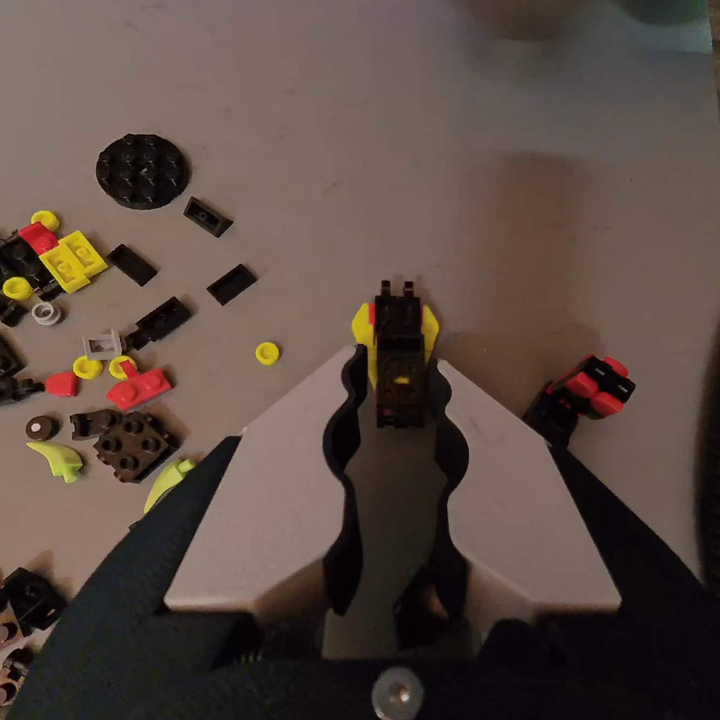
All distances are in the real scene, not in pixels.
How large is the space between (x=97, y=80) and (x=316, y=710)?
0.780 feet

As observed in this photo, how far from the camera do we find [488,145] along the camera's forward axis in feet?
0.646

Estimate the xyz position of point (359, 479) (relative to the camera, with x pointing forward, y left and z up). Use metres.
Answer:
(0.146, -0.001, -0.042)

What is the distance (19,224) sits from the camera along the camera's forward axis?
177mm

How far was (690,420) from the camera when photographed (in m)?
0.154

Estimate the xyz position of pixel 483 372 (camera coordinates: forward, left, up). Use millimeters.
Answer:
(160, -47, -6)

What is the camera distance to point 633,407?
0.156 m

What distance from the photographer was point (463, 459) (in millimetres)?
93

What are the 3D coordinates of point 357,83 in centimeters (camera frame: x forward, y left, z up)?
(20.6, -0.1, 12.0)

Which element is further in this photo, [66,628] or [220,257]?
[220,257]

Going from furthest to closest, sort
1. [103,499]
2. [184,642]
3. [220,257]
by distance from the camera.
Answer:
[220,257] > [103,499] > [184,642]

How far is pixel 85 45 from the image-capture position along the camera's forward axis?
0.207 metres

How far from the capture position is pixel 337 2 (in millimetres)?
222

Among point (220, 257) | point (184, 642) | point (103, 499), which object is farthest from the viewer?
point (220, 257)

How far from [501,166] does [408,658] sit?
0.641 ft

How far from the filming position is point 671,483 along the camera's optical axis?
14.6cm

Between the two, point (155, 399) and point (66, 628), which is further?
point (155, 399)

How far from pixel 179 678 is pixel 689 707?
0.207ft

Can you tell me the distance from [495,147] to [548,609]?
19.3 centimetres

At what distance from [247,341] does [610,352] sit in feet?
0.458

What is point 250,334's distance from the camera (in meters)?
0.164

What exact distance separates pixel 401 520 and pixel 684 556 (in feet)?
0.336

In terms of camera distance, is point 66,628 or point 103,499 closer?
point 66,628
